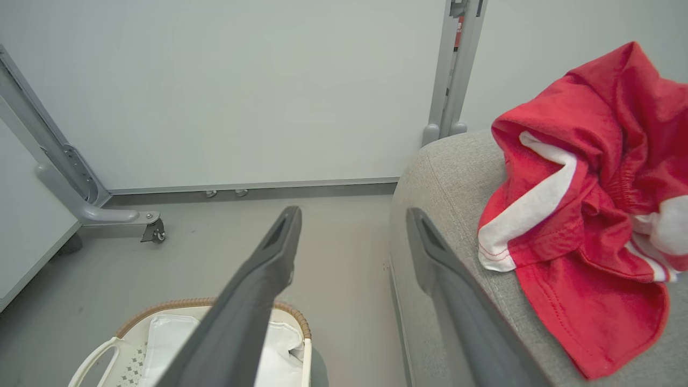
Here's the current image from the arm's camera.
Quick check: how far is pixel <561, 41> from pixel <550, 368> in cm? 66.8cm
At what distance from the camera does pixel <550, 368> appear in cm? 16.3cm
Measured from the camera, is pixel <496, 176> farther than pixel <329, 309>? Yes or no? No
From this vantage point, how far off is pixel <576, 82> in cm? 20.9cm
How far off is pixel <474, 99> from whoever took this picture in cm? 62.6cm
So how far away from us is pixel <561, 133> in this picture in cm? 17.9cm
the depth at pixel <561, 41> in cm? 54.0cm
